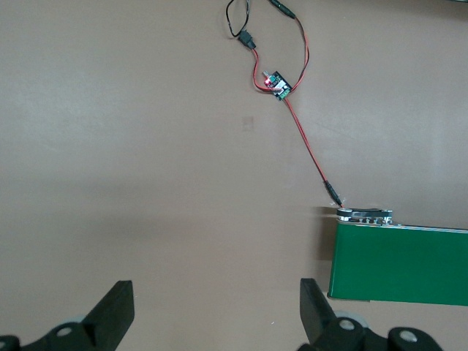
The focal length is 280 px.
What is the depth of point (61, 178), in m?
0.578
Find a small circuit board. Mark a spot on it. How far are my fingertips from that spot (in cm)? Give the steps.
Where the fingertips would meet: pixel (218, 285), depth ≈ 16.4 cm
Small circuit board: pixel (273, 80), depth ≈ 56.0 cm
Ahead = object depth − fingertip depth = 56.0 − 16.4 = 39.6 cm
Right of the fingertips ≈ 8.5 cm
Down from the fingertips ≈ -25.6 cm
Straight-line distance = √(ahead² + right² + down²) = √(39.6² + 8.5² + (-25.6)²) = 47.9 cm
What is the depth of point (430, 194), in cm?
60.6
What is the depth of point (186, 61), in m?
0.560
